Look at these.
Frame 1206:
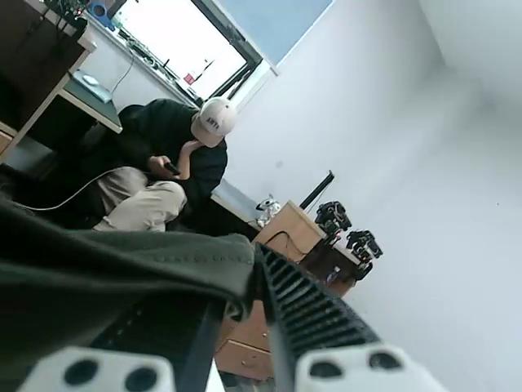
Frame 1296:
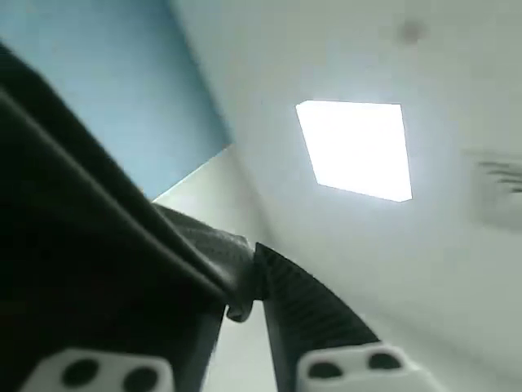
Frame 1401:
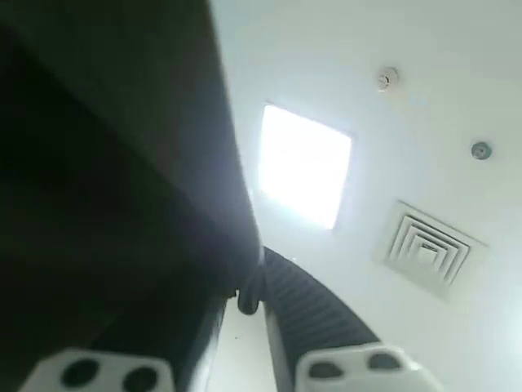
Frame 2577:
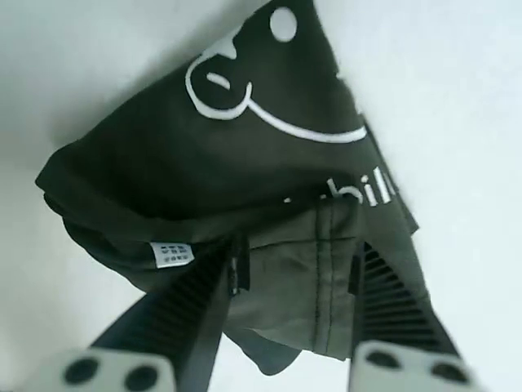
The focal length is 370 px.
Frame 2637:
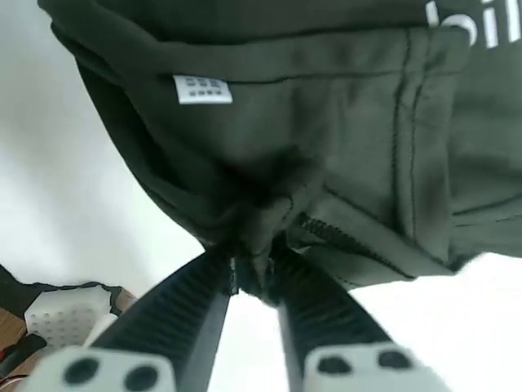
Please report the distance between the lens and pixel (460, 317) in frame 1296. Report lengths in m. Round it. Roughly 2.2 metres from the viewpoint.
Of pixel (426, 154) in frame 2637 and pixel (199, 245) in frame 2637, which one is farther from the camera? Pixel (199, 245) in frame 2637 is farther.
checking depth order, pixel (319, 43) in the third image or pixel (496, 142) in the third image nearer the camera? Pixel (496, 142) in the third image is closer to the camera.
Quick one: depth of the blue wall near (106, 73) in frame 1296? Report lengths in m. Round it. I'd estimate 2.0 metres.
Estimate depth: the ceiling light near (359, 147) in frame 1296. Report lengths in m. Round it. It's roughly 1.9 metres from the lens.
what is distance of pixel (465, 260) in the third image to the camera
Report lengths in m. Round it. About 1.6 metres from the camera.
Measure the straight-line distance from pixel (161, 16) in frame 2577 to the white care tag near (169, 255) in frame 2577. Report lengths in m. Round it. Straight line: 0.1 metres.
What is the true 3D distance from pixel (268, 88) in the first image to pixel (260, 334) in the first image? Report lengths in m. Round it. About 1.5 metres apart.
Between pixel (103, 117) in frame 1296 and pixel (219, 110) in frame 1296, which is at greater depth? That's pixel (219, 110) in frame 1296.
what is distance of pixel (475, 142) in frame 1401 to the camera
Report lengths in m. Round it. About 1.3 metres from the camera.
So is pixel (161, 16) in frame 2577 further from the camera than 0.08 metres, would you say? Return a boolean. true
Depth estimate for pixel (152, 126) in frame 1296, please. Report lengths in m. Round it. About 2.2 metres from the camera.
